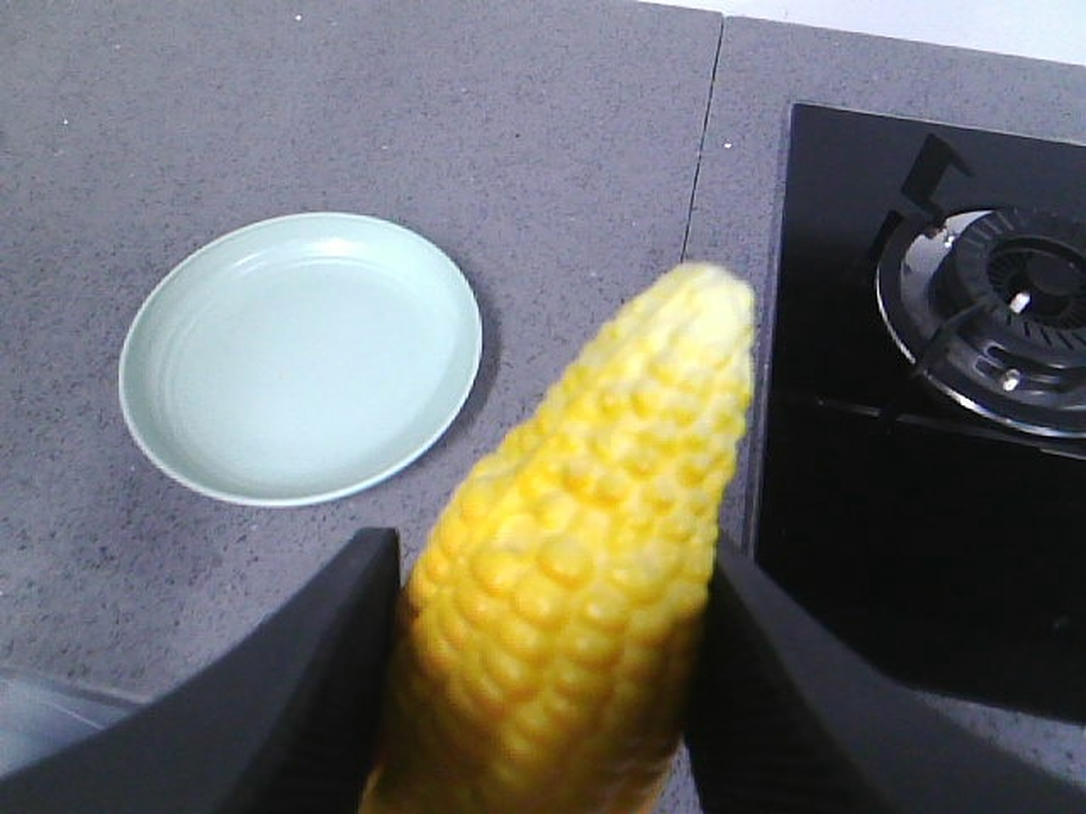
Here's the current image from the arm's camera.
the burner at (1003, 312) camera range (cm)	48
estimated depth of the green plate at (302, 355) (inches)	19
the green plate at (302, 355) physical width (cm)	20
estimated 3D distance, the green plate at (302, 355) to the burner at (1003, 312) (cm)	40
